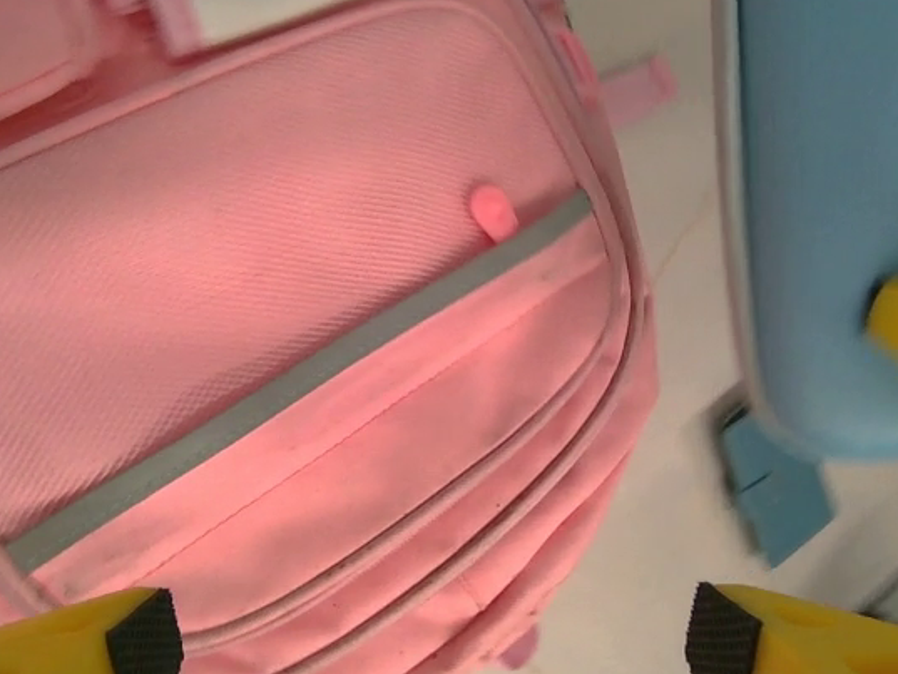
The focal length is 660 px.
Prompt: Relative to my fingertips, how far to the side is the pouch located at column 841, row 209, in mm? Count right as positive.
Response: 100

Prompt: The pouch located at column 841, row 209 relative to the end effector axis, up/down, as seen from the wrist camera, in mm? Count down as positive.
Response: -39

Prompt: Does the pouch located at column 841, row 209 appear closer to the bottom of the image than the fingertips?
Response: no

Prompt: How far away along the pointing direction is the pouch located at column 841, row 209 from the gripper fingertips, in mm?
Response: 93

